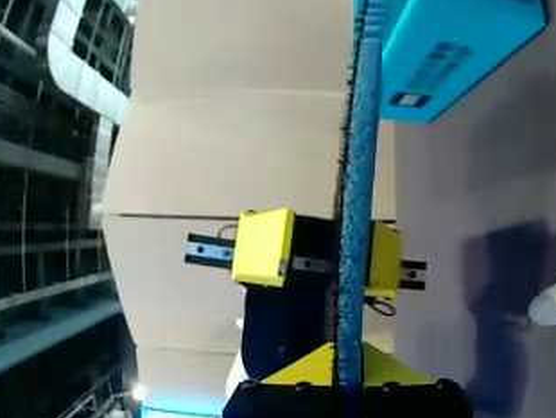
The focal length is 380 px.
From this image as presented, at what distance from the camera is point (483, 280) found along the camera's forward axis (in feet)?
1.378

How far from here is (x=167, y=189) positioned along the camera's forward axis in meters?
1.639

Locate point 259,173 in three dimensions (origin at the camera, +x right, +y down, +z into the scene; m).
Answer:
(-0.084, -0.156, 1.656)

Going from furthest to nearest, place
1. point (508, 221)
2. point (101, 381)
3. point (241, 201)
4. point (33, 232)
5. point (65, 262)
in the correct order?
point (101, 381) > point (65, 262) > point (33, 232) > point (241, 201) > point (508, 221)

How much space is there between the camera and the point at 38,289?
16.566 ft

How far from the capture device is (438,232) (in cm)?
57.7

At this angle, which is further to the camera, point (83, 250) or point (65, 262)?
point (83, 250)

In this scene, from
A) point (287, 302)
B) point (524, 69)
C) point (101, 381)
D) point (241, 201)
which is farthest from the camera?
point (101, 381)

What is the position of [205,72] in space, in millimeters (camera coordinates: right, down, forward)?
(-377, -662, 1761)

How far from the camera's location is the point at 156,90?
179.2 cm

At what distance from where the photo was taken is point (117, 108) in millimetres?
6213

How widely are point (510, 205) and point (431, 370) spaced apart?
1.174ft

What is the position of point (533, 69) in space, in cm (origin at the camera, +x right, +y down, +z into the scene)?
(25.5, -14.7, 30.3)

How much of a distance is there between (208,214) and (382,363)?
1546 mm

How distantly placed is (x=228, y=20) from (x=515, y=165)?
1.679m

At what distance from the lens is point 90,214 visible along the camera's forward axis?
20.751 feet

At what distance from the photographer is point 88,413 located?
225.70 inches

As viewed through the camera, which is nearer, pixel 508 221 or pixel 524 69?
pixel 524 69

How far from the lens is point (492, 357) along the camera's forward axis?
0.377 meters

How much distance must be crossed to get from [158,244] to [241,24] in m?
1.106

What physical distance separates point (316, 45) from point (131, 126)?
3.224ft

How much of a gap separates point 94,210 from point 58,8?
3.546 meters
